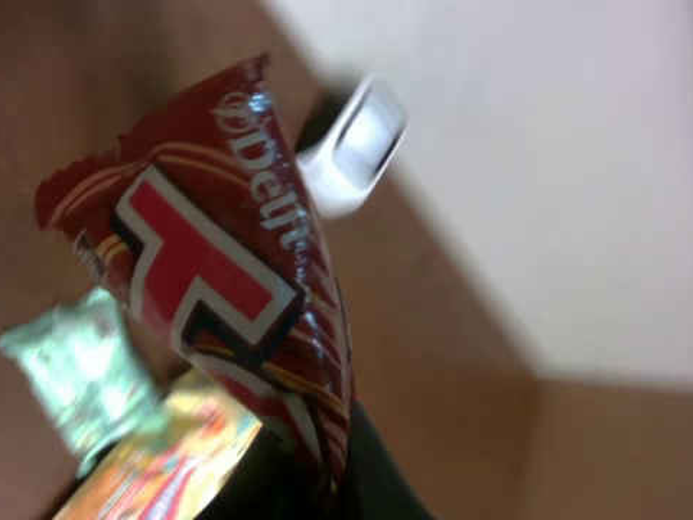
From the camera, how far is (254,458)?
0.068m

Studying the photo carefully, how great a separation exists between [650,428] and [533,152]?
2.057 feet

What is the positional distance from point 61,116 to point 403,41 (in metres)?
0.352

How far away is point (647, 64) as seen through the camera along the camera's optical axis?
0.457m

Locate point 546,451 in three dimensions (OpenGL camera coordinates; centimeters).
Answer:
(39.8, -38.3, -96.8)

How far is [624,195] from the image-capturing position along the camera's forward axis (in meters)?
0.604

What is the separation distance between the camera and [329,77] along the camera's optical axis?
0.581 metres

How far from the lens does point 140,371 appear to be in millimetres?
379

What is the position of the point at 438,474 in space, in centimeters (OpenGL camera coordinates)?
(13.6, -32.1, -71.2)

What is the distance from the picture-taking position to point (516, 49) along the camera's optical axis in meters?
0.484

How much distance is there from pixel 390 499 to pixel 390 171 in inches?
24.81

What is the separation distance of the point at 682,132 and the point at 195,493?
583mm

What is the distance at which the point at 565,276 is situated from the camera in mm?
788

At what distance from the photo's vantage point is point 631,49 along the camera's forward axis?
0.450m

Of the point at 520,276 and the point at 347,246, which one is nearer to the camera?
the point at 347,246

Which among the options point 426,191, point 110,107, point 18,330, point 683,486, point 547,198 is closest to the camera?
point 18,330

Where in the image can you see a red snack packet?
(223, 295)

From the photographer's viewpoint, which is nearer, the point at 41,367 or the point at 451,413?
the point at 41,367
